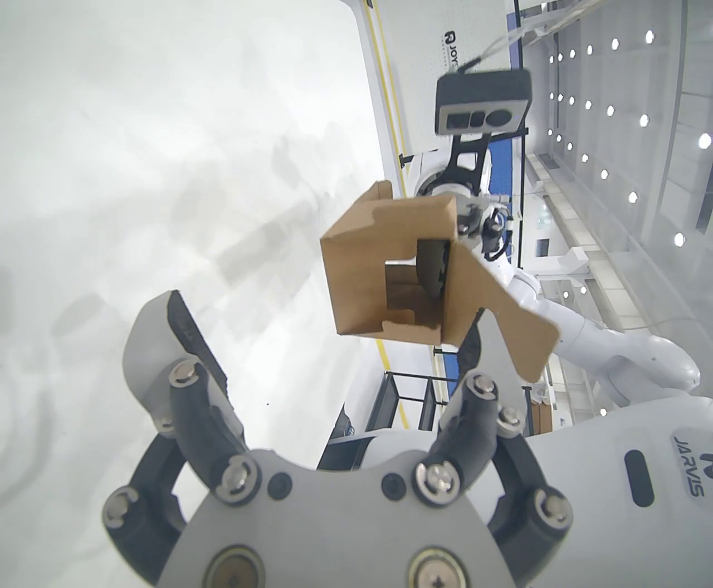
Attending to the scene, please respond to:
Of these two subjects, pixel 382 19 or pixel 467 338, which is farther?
pixel 382 19

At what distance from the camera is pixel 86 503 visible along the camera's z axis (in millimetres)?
141

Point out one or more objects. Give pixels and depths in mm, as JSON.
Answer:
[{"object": "carton", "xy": [357, 277], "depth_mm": 176}]

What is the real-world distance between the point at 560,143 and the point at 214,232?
7780 mm

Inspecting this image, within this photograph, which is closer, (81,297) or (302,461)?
(81,297)

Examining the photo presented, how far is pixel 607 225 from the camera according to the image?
4.48 m

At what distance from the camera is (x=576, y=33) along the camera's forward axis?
423.2cm

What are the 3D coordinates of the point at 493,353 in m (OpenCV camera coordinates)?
(0.057, 0.021, 0.098)

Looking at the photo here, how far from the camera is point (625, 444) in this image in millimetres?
315

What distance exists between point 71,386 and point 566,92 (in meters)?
7.89

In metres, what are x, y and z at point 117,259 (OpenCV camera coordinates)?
(-0.141, -0.025, 0.162)

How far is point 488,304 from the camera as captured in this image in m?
0.14

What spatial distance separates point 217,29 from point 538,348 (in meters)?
0.35

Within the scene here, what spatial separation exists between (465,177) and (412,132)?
2941mm

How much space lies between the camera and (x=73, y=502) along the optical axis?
13.5 cm

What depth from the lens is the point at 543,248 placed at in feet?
17.05

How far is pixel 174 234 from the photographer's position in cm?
19.8

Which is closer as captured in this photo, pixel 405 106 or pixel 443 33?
pixel 443 33
